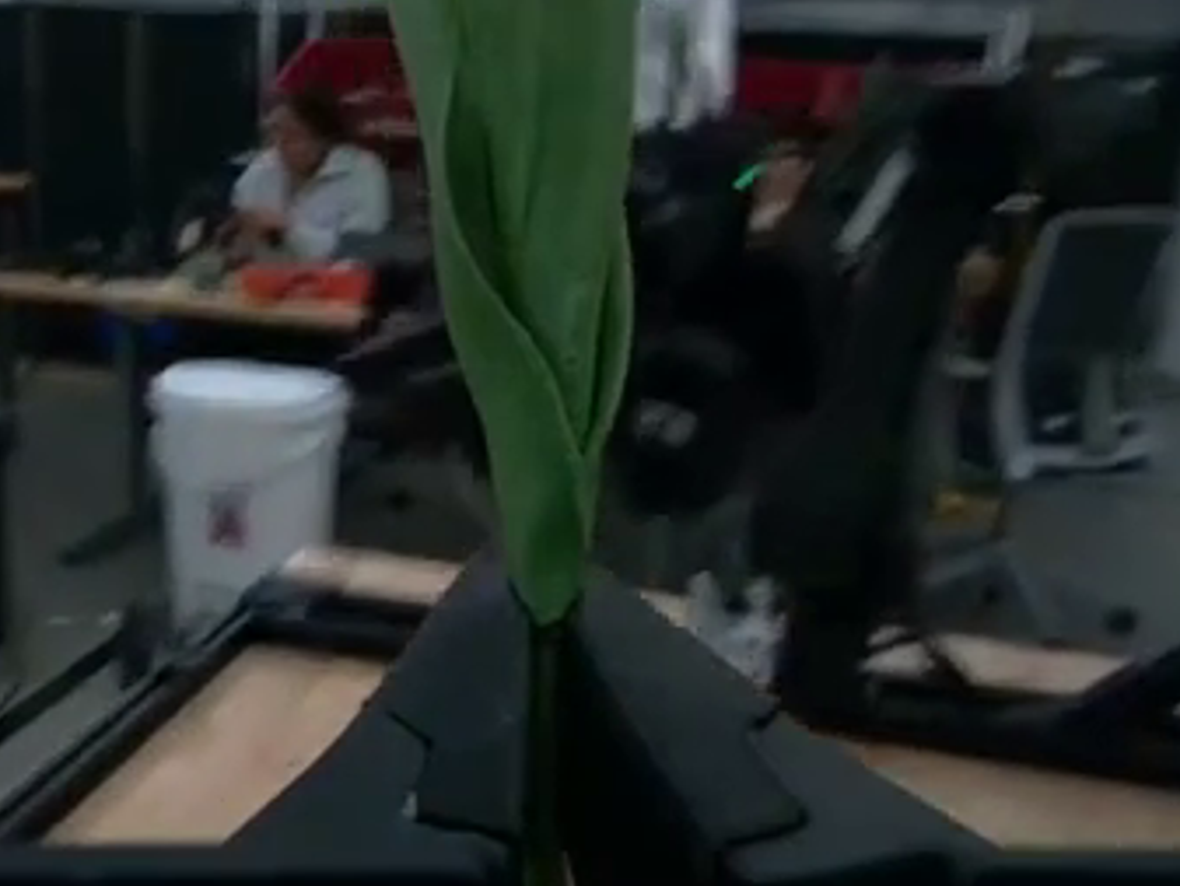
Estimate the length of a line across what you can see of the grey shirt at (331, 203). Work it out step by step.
Actual span ≈ 45.4 cm
Endpoints: (236, 208), (390, 200)
Span in the image = sqrt((390 - 236)^2 + (208 - 200)^2) = 154 px
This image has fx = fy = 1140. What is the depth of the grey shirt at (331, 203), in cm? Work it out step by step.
Depth = focal length * actual span / span in the image = 1140 * 45.4 / 154 = 336.1 cm
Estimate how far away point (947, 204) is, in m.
0.630
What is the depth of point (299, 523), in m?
2.725
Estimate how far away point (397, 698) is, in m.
0.076
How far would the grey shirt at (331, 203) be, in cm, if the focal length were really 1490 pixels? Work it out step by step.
Depth = focal length * actual span / span in the image = 1490 * 45.4 / 154 = 439.3 cm
